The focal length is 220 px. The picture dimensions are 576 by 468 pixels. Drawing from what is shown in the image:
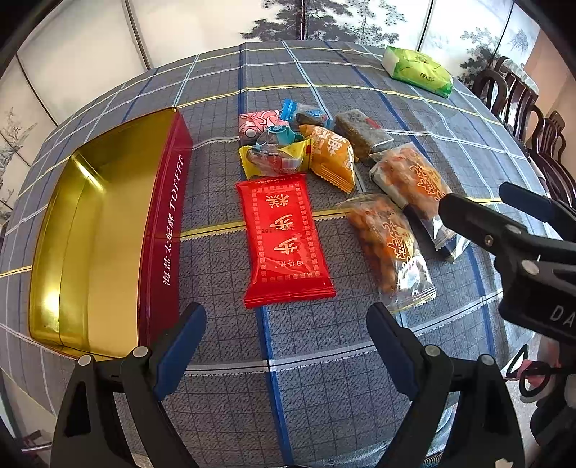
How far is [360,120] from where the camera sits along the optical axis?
7.63 inches

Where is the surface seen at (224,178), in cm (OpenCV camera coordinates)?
(-5.8, -6.2, 19.5)

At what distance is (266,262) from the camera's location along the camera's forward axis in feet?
0.483

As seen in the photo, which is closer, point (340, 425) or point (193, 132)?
point (340, 425)

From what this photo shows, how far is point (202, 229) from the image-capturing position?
176 mm

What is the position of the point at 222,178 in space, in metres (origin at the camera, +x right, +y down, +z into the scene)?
(-0.060, -0.062, 0.195)

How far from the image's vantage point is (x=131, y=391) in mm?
47

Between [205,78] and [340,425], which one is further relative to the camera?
[205,78]

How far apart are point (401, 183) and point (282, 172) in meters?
0.101

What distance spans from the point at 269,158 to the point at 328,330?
13.6 centimetres

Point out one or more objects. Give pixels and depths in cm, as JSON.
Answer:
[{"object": "worktop", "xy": [324, 378], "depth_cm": 13.3}, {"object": "orange packet", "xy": [333, 155], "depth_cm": 16.8}, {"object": "open red toffee tin", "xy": [108, 230], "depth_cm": 17.7}, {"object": "flat red packet", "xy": [284, 241], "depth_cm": 15.7}]

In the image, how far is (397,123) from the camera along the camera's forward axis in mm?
234

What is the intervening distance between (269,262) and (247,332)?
5.3 cm

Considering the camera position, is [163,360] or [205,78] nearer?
[163,360]

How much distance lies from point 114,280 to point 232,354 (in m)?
0.130

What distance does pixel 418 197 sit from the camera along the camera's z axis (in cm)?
15.5

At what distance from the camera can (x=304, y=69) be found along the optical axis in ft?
0.944

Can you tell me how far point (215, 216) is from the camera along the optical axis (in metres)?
0.179
